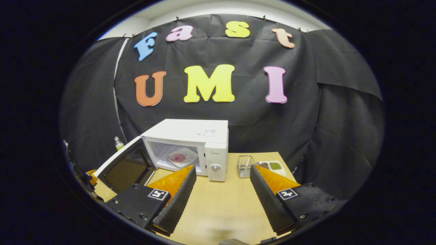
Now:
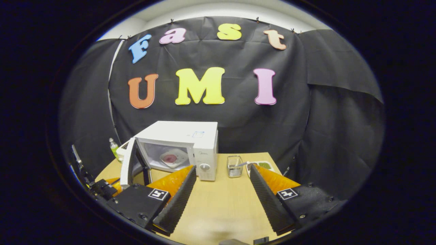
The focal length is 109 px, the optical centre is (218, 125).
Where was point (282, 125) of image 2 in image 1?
[293, 124]
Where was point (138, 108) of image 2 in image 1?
[145, 106]
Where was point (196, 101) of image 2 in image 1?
[205, 99]
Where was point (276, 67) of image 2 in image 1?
[285, 65]
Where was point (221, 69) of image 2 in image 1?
[230, 66]
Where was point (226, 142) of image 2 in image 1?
[237, 141]
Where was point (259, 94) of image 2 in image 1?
[270, 92]
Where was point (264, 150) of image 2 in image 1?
[274, 150]
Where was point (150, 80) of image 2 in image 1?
[158, 77]
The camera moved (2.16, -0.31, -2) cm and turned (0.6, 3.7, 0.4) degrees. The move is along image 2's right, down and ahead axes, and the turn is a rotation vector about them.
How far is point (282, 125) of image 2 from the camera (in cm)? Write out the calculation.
Same point in image 1: (293, 124)
Lens distortion: too large to triangulate
Depth ≈ 76.7 cm
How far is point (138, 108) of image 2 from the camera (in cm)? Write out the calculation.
Same point in image 1: (145, 106)
Lens distortion: too large to triangulate
Depth ≈ 72.4 cm
